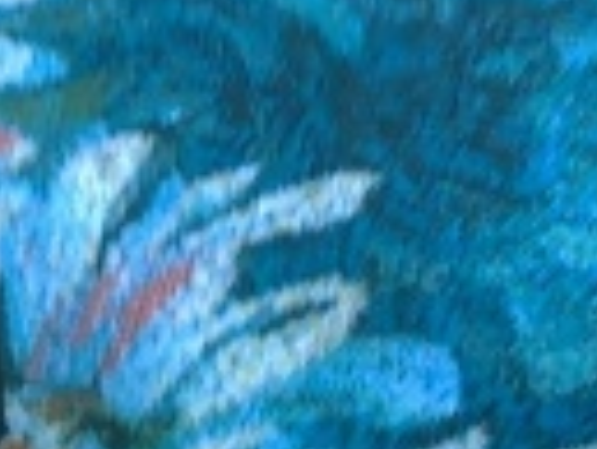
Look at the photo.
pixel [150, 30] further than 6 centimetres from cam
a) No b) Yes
b

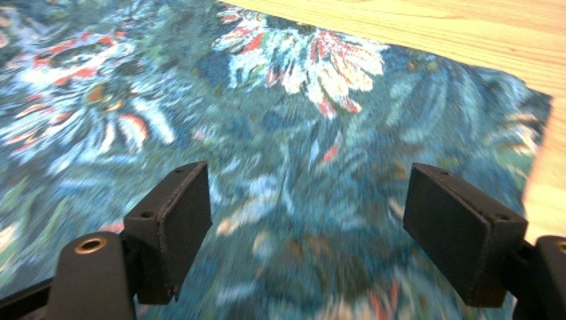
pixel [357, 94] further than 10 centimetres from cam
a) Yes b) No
a

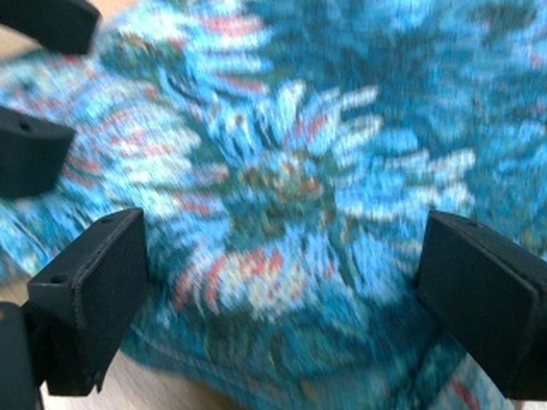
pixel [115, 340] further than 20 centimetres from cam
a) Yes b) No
b

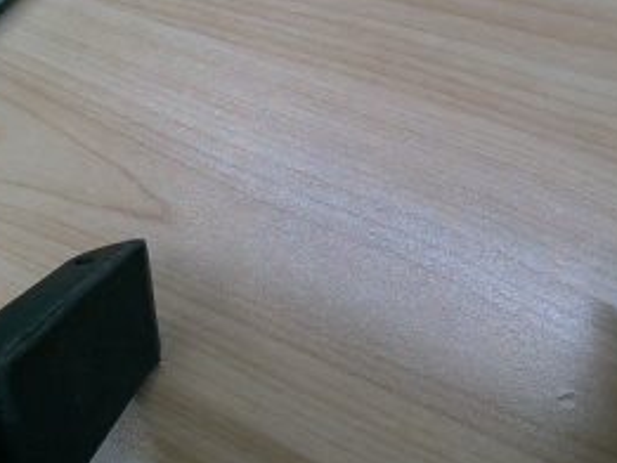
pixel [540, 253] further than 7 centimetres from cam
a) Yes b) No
a

